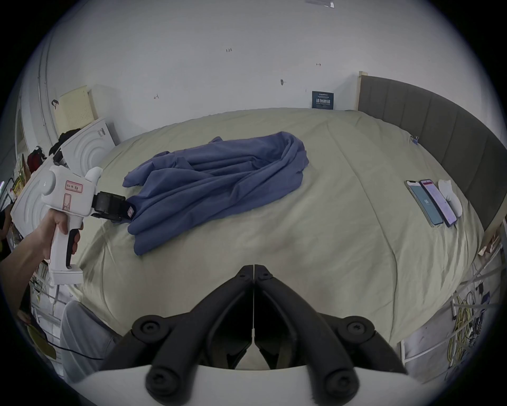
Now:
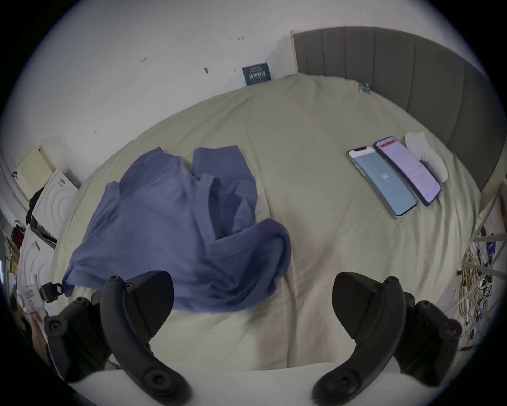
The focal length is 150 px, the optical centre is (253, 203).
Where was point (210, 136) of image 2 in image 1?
[300, 138]
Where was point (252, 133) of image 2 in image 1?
[339, 148]
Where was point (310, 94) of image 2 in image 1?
[373, 132]
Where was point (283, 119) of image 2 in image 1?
[359, 145]
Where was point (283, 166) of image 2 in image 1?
[369, 177]
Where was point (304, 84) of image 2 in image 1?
[365, 122]
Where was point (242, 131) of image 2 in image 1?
[330, 144]
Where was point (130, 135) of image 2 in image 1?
[192, 114]
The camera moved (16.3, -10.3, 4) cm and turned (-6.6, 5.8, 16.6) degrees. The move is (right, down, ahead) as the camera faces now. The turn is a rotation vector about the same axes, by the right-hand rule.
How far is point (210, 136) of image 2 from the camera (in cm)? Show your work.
Same point in image 1: (300, 138)
Lens distortion: too large to triangulate
Depth by eye ~ 40.1 cm
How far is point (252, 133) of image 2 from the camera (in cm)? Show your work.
Same point in image 1: (339, 148)
Lens distortion: too large to triangulate
Depth by eye ~ 35.5 cm
